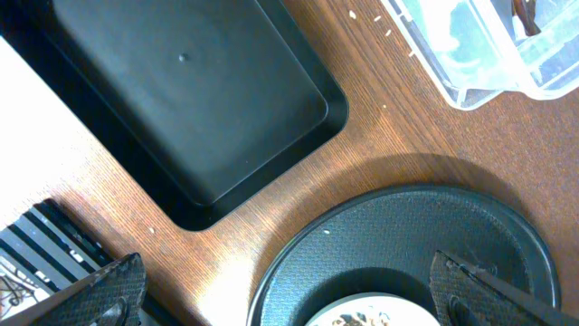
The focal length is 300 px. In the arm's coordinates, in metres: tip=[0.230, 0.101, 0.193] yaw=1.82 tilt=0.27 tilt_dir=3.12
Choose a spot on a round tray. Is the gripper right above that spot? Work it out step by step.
Round tray: pixel (363, 250)
Where the gripper would land: (274, 157)
Gap right in the picture ≈ 0.099 m
Gap up in the picture ≈ -0.106 m
Picture right, in the arm's axes = (cos(yaw), sin(yaw)) = (cos(1.82), sin(1.82)) = (-0.247, 0.969)
Picture up, in the arm's axes = (-sin(yaw), cos(yaw)) = (-0.969, -0.247)
Move = gap right × picture right + gap up × picture up = 0.099 × (-0.247, 0.969) + (-0.106) × (-0.969, -0.247) = (0.078, 0.122) m
Goal = tip + move = (0.230, 0.101) + (0.078, 0.122) = (0.308, 0.223) m
Distance to move = √(0.078² + 0.122²) = 0.145 m
Lined up (within 0.02 m)? 0.145 ≥ 0.02, so no
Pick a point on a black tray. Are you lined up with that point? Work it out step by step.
Black tray: pixel (194, 81)
Where the gripper would land: (274, 157)
Gap right in the picture ≈ -0.076 m
Gap up in the picture ≈ 0.074 m
Picture right, in the arm's axes = (cos(yaw), sin(yaw)) = (cos(1.82), sin(1.82)) = (-0.247, 0.969)
Picture up, in the arm's axes = (-sin(yaw), cos(yaw)) = (-0.969, -0.247)
Move = gap right × picture right + gap up × picture up = -0.076 × (-0.247, 0.969) + 0.074 × (-0.969, -0.247) = (-0.053, -0.092) m
Goal = tip + move = (0.230, 0.101) + (-0.053, -0.092) = (0.177, 0.009) m
Distance to move = √((-0.053)² + (-0.092)²) = 0.106 m
Lined up (within 0.02 m)? 0.106 ≥ 0.02, so no
